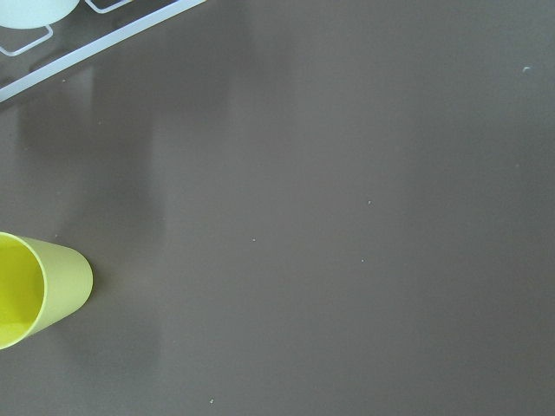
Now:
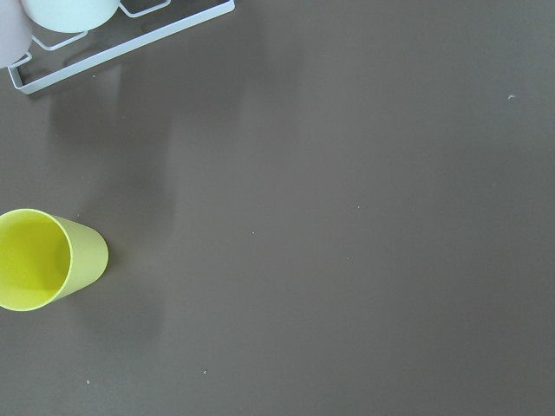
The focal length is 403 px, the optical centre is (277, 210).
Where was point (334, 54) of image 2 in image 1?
[327, 36]
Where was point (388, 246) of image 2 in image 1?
[405, 243]
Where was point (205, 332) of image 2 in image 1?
[207, 356]
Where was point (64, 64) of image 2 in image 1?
[30, 70]
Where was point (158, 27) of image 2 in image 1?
[131, 21]
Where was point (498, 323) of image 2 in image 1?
[534, 320]
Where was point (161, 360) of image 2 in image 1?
[160, 391]
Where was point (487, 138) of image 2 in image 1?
[504, 115]
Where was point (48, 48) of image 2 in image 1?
[11, 53]
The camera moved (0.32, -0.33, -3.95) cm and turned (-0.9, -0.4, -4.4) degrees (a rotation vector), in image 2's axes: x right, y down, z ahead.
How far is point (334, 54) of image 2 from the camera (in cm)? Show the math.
In image 1: (327, 36)
Lens distortion: small
Without the rotation = (327, 36) rotated by (0.9, 0.4, 4.4) degrees = (344, 33)
Disparity in y = 33 - 54 = -21 px
Pixels from centre = 33 - 210 = -177 px
Depth = (focal length · move down - pixels from centre · move ahead) / disparity = (403 · (-0.33) - (-177) · (-3.95)) / (-21) = (-132.99 - 699.15) / (-21) = -832.14 / (-21) = 39.6 cm
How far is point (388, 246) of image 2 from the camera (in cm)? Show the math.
In image 1: (405, 243)
Lens distortion: small
Without the rotation = (405, 243) rotated by (0.9, 0.4, 4.4) degrees = (405, 247)
Disparity in x = 405 - 388 = 17 px
Pixels from centre = 405 - 277 = 128 px
Depth = (focal length · move right - pixels from centre · move ahead) / disparity = (403 · 0.32 - 128 · (-3.95)) / 17 = (128.96 - (-505.6)) / 17 = 634.56 / 17 = 37.3 cm
